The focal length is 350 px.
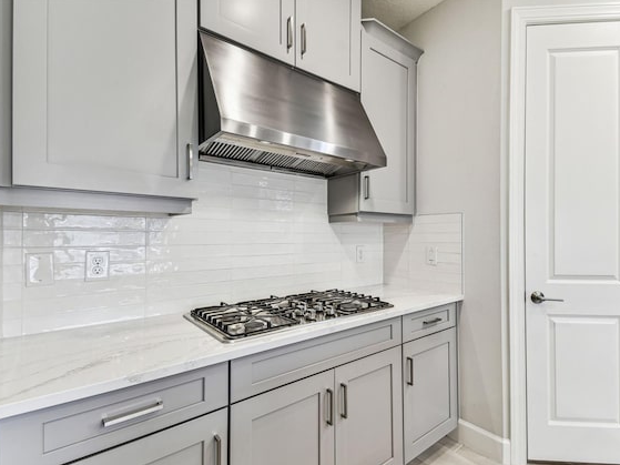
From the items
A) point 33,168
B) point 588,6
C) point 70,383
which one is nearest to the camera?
point 70,383

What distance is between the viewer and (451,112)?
7.12 feet

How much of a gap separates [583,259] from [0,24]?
2.61m

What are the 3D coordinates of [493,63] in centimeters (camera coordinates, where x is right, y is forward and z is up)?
(106, 199, 98)

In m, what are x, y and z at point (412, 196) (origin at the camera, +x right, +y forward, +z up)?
(0.69, 2.32, 0.24)

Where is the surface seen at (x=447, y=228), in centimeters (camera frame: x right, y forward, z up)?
(88, 219, 3)

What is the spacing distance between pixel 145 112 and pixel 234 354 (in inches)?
35.2

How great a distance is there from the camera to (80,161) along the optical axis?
3.76 ft

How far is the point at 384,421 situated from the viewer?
1648 mm

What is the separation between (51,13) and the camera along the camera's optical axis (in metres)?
1.10

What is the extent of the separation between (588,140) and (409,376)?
5.23ft

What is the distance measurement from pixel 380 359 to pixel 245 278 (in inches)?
31.7

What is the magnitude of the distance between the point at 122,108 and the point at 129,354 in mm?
810

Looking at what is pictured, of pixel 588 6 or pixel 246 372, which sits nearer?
pixel 246 372

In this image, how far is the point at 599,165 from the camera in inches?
71.7

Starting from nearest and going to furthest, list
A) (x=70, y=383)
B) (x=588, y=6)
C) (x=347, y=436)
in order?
(x=70, y=383)
(x=347, y=436)
(x=588, y=6)

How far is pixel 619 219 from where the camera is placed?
5.89 ft

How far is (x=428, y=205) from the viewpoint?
7.54 feet

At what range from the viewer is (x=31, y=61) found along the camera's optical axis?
1.07 meters

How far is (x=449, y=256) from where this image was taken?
217 cm

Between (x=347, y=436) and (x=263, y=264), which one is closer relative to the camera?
(x=347, y=436)

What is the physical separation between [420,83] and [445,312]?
1509 mm

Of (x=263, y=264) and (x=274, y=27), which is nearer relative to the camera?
(x=274, y=27)
